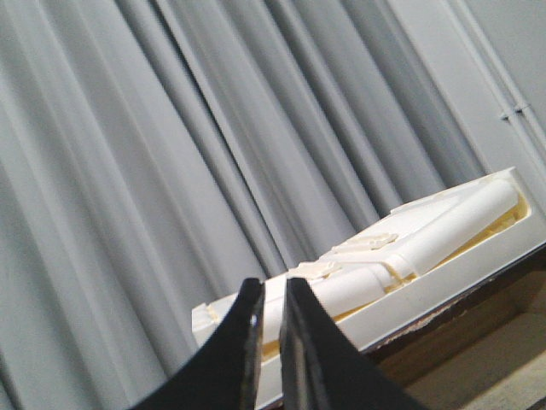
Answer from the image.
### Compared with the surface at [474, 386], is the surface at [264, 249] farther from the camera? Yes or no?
Yes

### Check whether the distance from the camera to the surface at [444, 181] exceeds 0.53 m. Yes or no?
Yes

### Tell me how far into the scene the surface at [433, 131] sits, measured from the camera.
1.115 m, roughly.

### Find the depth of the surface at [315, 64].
The surface at [315, 64] sits about 1.001 m away.

